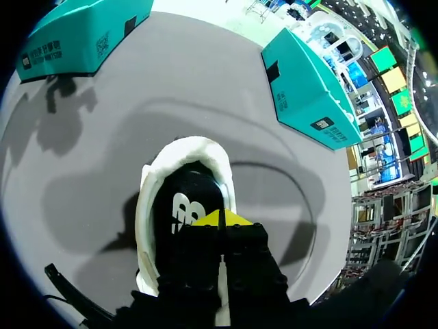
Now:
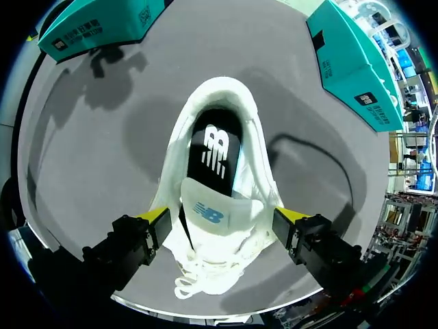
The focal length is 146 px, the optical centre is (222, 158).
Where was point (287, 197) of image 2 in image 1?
hidden
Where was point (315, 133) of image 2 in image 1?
[274, 168]
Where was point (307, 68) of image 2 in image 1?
[261, 101]
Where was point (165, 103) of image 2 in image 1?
[115, 151]
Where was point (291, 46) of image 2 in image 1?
[245, 80]
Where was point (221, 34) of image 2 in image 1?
[175, 70]
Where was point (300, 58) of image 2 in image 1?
[253, 92]
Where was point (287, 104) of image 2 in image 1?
[243, 143]
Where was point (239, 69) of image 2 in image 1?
[191, 110]
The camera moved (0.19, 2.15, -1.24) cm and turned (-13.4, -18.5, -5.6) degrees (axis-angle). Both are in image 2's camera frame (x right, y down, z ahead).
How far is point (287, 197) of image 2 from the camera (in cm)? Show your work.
Same point in image 1: hidden, so can't triangulate
Depth by eye ≈ 22.6 cm
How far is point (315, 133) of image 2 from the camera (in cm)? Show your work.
Same point in image 1: (274, 168)
Lens distortion: too large to triangulate
Depth by eye ≈ 23.6 cm
